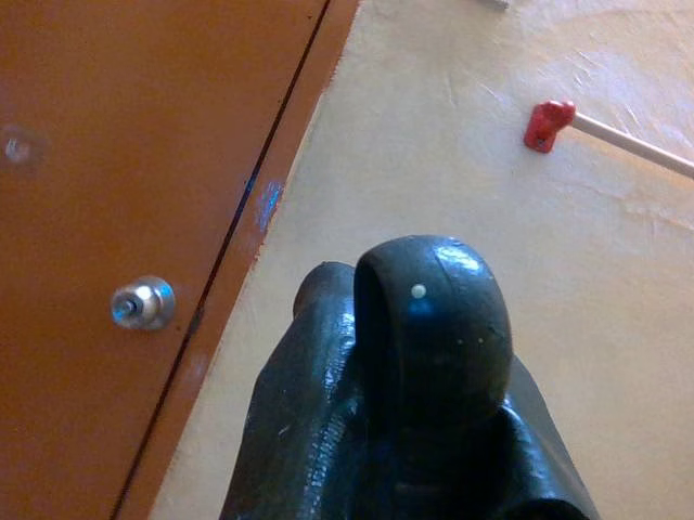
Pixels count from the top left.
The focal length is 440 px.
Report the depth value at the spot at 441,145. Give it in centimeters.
It's 56.0 cm away.

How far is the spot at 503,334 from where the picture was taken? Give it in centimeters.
Roughly 6.0 cm from the viewpoint.

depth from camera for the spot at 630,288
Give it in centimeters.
It's about 55.5 cm away.

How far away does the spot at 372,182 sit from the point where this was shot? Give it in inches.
Looks like 21.8 in.

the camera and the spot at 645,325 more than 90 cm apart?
no

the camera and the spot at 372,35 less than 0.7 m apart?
yes

